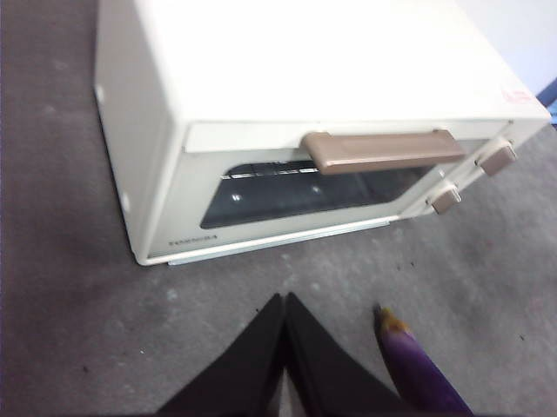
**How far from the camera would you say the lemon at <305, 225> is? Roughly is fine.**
I can't answer that: there isn't a lemon in the photo.

